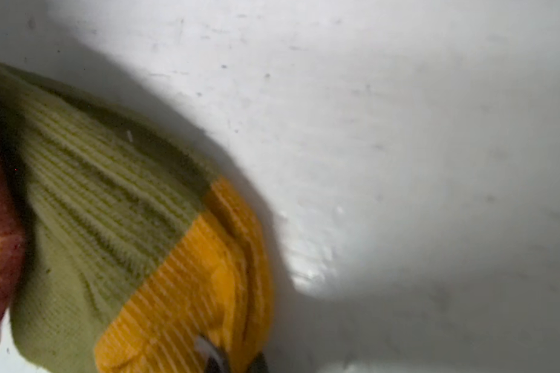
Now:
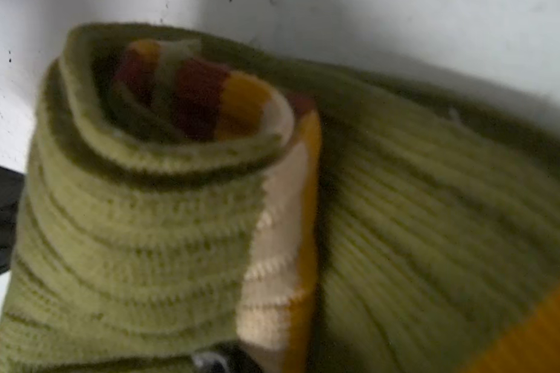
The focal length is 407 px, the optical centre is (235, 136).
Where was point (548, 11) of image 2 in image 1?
out of view
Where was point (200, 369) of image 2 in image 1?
moved
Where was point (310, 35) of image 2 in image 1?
[64, 10]
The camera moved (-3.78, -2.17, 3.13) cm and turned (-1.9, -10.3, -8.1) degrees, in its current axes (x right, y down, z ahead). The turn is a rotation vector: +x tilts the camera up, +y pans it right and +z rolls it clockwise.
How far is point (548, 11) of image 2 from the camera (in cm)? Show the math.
Same point in image 1: out of view, so can't triangulate
Estimated depth ≈ 6.0 cm
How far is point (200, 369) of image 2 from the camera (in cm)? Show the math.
Same point in image 1: it moved, so can't triangulate
Estimated depth ≈ 7.3 cm
